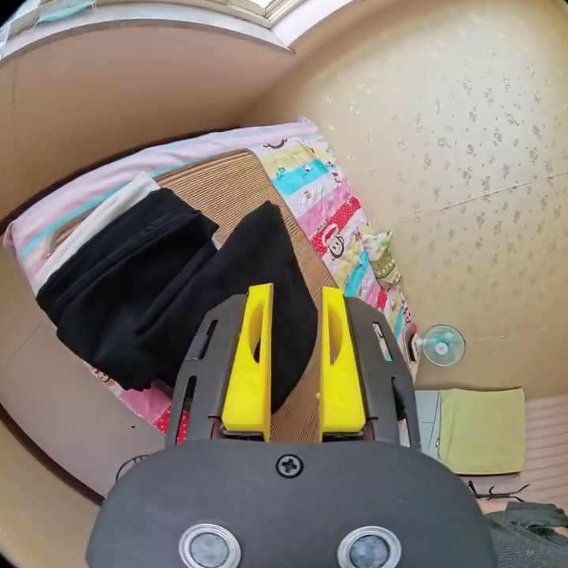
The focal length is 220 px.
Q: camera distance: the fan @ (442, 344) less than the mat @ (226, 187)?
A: no
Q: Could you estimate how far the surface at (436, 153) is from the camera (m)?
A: Looking through the camera, the surface at (436, 153) is about 0.99 meters away.
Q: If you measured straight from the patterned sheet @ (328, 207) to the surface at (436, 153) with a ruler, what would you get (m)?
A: The distance from the patterned sheet @ (328, 207) to the surface at (436, 153) is 0.77 meters.
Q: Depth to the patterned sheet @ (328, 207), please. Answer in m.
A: The depth of the patterned sheet @ (328, 207) is 1.14 meters.
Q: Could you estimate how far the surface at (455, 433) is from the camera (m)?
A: Measured from the camera, the surface at (455, 433) is 1.52 meters away.
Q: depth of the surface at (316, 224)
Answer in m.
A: The surface at (316, 224) is at a depth of 1.03 meters.
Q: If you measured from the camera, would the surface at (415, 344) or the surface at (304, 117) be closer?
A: Measured from the camera, the closer of the surface at (415, 344) and the surface at (304, 117) is the surface at (304, 117).
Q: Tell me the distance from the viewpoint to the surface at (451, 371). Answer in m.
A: The estimated depth of the surface at (451, 371) from the camera is 1.85 meters.
